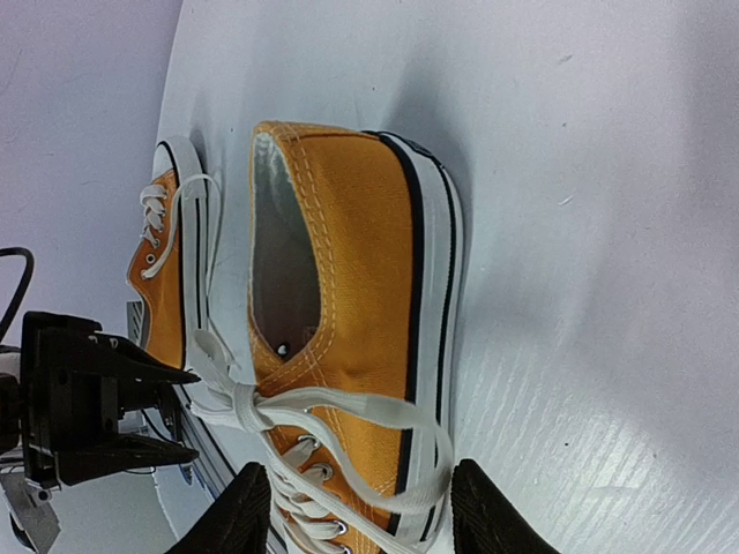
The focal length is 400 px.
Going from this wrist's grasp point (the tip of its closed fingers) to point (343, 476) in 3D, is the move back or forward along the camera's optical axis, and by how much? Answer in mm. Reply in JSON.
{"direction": "forward", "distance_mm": 54}

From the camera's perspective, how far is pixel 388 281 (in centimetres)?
12.5

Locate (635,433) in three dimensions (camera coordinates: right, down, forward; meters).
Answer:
(0.089, 0.050, 0.101)

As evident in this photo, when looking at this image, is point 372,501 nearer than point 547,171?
No

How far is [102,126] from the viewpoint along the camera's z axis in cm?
51.3

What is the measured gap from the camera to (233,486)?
79 millimetres

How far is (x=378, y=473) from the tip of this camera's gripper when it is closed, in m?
0.059

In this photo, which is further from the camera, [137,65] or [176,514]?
[176,514]

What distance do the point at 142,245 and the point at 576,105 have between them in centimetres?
38.2

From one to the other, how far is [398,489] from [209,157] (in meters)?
0.341

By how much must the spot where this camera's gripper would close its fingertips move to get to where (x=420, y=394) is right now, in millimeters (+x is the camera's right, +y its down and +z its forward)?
(20, -9, 47)

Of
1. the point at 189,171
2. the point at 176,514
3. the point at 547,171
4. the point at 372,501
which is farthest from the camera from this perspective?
the point at 176,514

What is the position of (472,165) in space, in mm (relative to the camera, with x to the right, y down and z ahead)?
(43, -43, 146)

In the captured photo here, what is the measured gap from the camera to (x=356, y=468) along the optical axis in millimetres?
149

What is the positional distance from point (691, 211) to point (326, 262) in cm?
11.3

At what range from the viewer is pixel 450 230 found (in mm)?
137

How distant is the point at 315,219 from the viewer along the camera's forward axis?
11.7cm

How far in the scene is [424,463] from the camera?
0.148 meters

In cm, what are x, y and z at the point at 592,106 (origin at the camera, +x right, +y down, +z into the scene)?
(7.6, -5.6, 10.7)

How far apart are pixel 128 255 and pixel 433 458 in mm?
646

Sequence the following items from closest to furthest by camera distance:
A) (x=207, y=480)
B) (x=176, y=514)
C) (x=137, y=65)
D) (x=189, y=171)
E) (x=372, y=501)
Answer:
(x=372, y=501), (x=189, y=171), (x=207, y=480), (x=137, y=65), (x=176, y=514)

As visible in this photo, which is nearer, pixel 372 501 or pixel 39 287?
pixel 372 501

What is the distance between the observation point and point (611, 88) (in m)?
0.101

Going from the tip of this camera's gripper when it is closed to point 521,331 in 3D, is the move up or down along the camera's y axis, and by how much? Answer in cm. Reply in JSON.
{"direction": "up", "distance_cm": 3.2}

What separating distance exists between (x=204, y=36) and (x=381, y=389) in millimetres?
462

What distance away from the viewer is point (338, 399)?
5.31 inches

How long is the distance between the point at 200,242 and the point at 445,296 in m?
0.288
